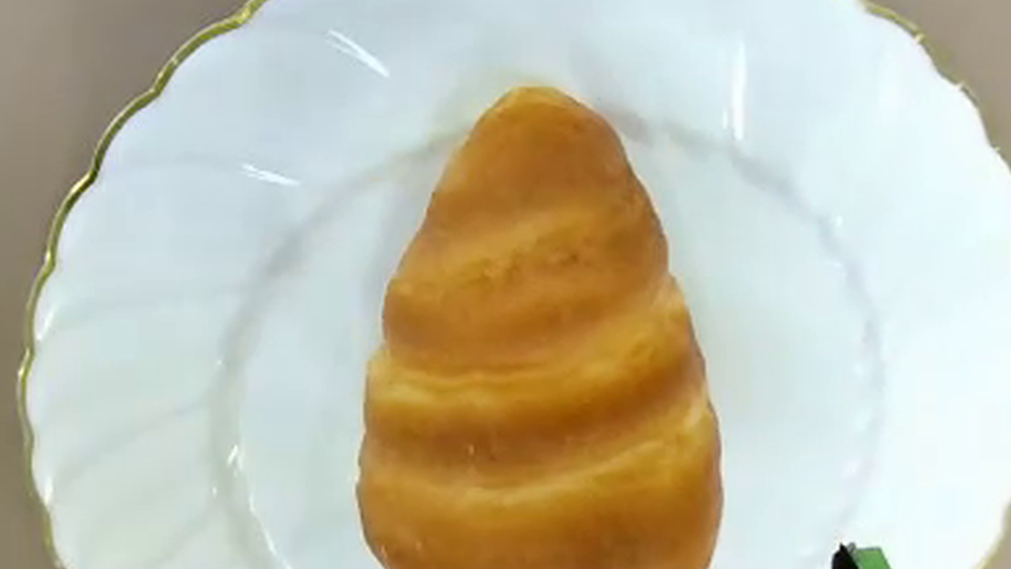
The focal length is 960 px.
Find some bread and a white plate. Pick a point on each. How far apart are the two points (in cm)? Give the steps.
Bread: pixel (538, 414), depth ~ 15.8 cm
White plate: pixel (156, 241), depth ~ 17.1 cm
Offset in the image plane ~ 7.6 cm
Depth offset = 17.1 - 15.8 = 1.3 cm
Distance = sqrt(offset in the image plane**2 + depth offset**2) = sqrt(7.6**2 + 1.3**2) = 7.7 cm
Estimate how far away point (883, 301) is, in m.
0.189
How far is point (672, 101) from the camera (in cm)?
16.9
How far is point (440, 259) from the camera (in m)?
0.163
